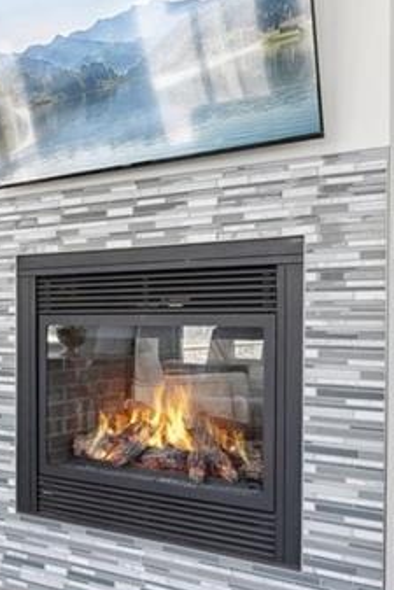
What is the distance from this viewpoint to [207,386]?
2.27 meters

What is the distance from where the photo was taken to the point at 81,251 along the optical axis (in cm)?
231

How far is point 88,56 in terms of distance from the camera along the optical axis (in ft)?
7.15

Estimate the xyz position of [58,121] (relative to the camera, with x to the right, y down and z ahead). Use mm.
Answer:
(-444, -540, 2281)

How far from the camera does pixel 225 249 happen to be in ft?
6.74

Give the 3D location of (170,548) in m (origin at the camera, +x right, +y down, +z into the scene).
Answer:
(-0.08, 0.78, 2.07)

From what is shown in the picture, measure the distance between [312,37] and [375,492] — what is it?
114 cm

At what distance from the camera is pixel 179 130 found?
2.09 m

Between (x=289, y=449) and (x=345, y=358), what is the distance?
0.95 ft

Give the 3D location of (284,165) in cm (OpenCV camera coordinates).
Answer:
(23, -34, 199)

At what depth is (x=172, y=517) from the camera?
208 centimetres

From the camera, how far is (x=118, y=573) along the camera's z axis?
2145 millimetres

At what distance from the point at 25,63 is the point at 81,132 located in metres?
0.30

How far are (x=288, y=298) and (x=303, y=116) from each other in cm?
46

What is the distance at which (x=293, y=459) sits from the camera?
6.30 feet

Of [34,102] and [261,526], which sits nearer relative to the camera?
[261,526]

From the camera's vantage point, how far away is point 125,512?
2158mm

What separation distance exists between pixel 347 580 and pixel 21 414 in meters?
1.20

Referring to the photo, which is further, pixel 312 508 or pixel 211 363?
pixel 211 363

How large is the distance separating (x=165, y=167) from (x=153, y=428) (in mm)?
859

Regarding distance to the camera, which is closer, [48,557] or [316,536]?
[316,536]
